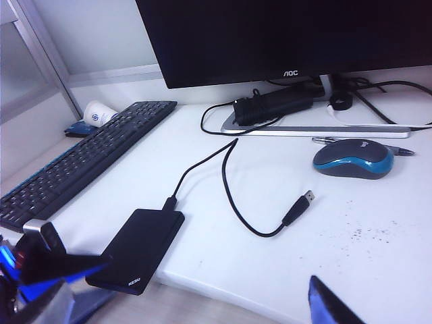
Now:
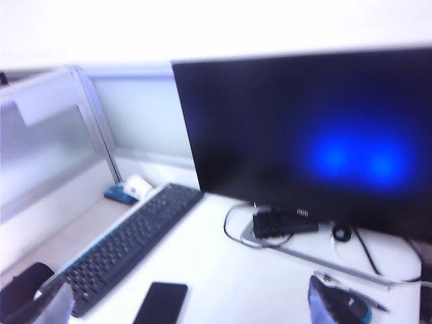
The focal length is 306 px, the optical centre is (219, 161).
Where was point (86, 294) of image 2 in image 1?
[33, 208]
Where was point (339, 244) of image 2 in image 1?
[339, 112]
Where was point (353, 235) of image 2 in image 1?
[355, 100]
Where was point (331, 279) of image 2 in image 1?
[334, 139]
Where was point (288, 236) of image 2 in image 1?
[277, 118]
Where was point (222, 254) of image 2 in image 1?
[201, 148]
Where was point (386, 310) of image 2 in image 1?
[410, 153]
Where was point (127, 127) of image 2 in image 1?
[77, 44]
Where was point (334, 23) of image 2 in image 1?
out of view
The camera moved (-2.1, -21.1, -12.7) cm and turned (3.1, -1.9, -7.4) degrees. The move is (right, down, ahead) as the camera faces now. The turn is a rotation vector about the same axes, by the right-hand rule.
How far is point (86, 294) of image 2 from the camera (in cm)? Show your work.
Match in image 1: (33, 208)
Lens distortion: small
Corrected for the turn = (33, 208) rotated by (-3.1, 1.9, 7.4) degrees = (40, 200)
Disparity in y = 200 - 294 = -94 px
Pixels from centre = 200 - 161 = 39 px
Depth = (focal length * move down - pixels from centre * move ahead) / disparity = (306 * (-21.1) - 39 * (-12.7)) / (-94) = (-6456.6 - (-495.3)) / (-94) = -5961.3 / (-94) = 63.4 cm
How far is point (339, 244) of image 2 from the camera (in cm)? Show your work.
Match in image 1: (339, 112)
Lens distortion: small
Corrected for the turn = (339, 112) rotated by (-3.1, 1.9, 7.4) degrees = (354, 145)
Disparity in y = 145 - 244 = -99 px
Pixels from centre = 145 - 161 = -16 px
Depth = (focal length * move down - pixels from centre * move ahead) / disparity = (306 * (-21.1) - (-16) * (-12.7)) / (-99) = (-6456.6 - 203.2) / (-99) = -6659.8 / (-99) = 67.3 cm
